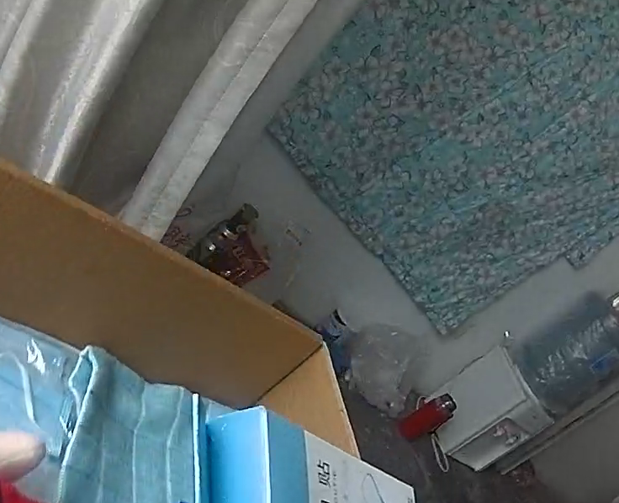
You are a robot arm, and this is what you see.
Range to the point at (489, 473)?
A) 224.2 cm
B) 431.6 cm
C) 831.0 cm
A)
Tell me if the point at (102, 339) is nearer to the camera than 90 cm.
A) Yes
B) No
A)
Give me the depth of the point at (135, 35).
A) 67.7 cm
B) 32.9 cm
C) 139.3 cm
A)
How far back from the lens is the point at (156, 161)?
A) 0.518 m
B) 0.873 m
B)
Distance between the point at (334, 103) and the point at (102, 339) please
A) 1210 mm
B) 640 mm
A)
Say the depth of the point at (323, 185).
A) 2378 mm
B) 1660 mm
B)
